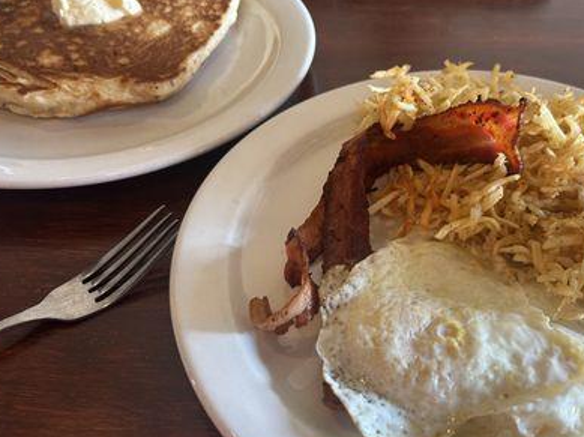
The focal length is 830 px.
the fork tines at 131,256 or the spot at 439,367 farther away ... The fork tines at 131,256.
closer: the spot at 89,434 or the bacon strip at 358,179 ... The spot at 89,434.
distance camera to the fried egg at 434,347 ... 25.7 cm.
the spot at 228,286 z distance from camera ... 28.8 cm.
lens-to-spot at 550,335 distance ... 26.3 cm.
estimated 3D distance, the bacon strip at 358,179 to the fried egg at 434,347 ... 8.0 cm.
